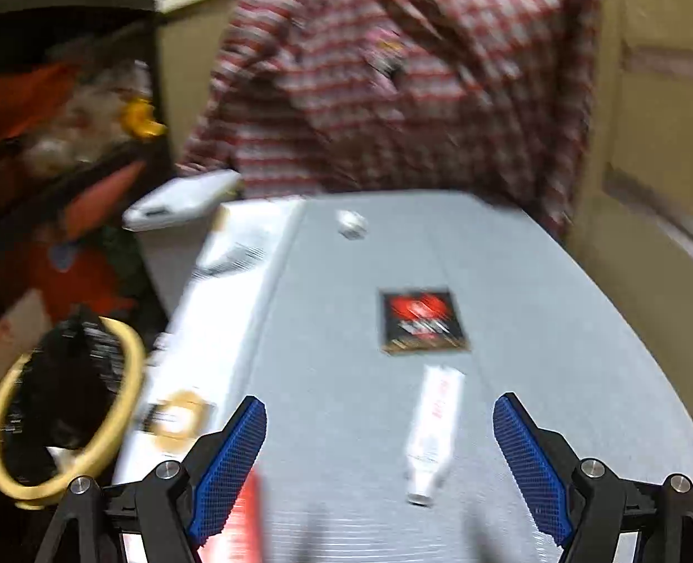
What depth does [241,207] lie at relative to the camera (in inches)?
22.80

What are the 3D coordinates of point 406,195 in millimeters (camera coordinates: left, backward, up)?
(-107, -603, 157)

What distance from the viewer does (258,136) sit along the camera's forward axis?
27.74 inches

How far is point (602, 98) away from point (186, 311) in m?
0.594

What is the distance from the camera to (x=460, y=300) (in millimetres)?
335

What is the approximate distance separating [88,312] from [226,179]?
0.427 m

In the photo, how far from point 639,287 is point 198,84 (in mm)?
906

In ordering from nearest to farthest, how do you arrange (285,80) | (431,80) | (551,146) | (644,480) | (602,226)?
(644,480) → (602,226) → (551,146) → (431,80) → (285,80)

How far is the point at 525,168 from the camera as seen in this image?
49.0cm

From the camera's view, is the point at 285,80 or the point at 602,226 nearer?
the point at 602,226

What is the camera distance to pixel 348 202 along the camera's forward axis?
1.913 feet

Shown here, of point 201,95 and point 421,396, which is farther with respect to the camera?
point 201,95

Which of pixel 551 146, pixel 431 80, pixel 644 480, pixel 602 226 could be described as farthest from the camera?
pixel 431 80

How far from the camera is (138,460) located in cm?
19.7

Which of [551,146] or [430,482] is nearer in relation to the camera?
[430,482]

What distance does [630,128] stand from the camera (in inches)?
10.80

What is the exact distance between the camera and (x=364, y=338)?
298 mm

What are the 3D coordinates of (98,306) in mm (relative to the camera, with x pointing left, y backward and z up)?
(513, -568, -36)

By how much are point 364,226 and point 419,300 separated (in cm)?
19.3

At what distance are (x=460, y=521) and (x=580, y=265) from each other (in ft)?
1.384

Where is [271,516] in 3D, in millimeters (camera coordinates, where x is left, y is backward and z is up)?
(49, -167, -139)

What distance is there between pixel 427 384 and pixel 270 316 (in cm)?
16.5

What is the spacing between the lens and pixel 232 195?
0.697 m
